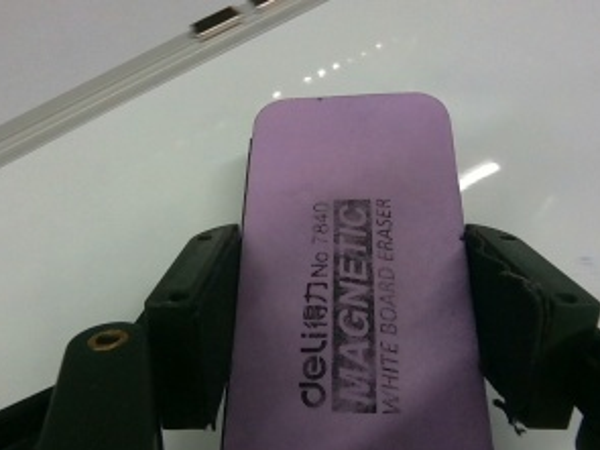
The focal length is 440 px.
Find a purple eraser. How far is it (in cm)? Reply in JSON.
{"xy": [354, 410], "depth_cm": 7.7}
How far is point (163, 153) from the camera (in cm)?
14.9
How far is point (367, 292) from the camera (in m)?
0.085
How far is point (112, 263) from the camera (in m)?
0.135
